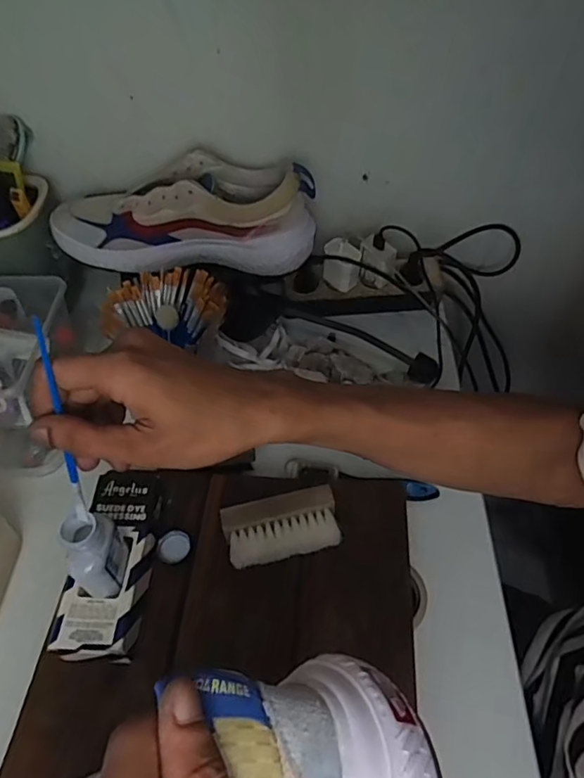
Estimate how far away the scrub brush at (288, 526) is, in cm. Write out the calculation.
Edge pixels: (224, 538), (334, 511)
Physical size across the line of sight ≈ 9.4 cm
Size in the image = √((334 - 224)² + (538 - 511)²) = 113 px
Focal length ≈ 550 px
Distance = focal length · physical size / size in the image = 550 · 9.4 / 113 = 45.8 cm
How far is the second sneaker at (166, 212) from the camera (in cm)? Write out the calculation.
Edge pixels: (49, 217), (316, 224)
Physical size across the line of sight ≈ 30.0 cm
Size in the image = √((316 - 49)² + (224 - 217)²) = 267 px
Distance = focal length · physical size / size in the image = 550 · 30.0 / 267 = 61.8 cm
